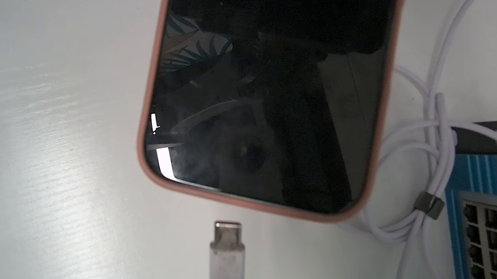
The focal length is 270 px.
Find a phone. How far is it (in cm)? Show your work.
Pixel: (266, 99)
Edges: (157, 32), (389, 70)
Apparent size = √((389 - 157)² + (70 - 32)²) = 235 px
True size ≈ 7.2 cm
Depth = focal length × true size / apparent size = 270 × 7.2 / 235 = 8.3 cm
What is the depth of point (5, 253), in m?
0.16
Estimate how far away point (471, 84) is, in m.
0.21
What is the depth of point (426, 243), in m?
0.19
